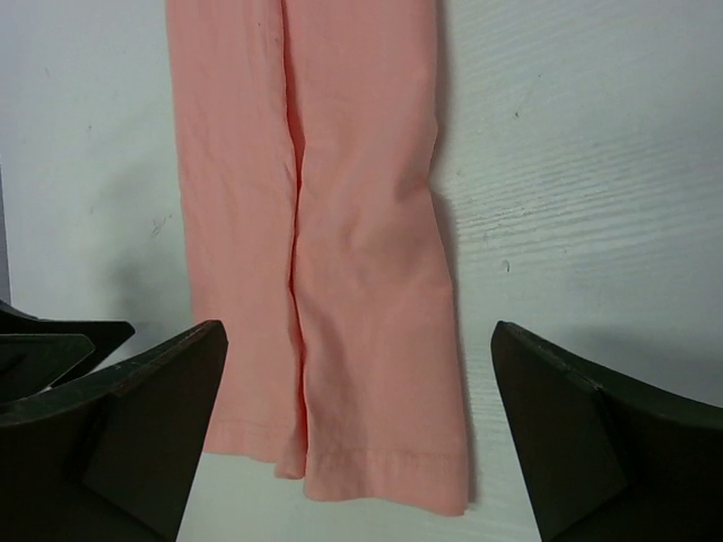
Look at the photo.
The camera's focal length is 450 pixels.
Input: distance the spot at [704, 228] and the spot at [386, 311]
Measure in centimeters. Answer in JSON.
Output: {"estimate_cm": 14}
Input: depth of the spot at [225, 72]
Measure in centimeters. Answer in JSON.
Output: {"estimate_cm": 30}
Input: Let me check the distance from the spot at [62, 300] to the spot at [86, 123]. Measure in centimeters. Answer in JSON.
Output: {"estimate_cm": 20}
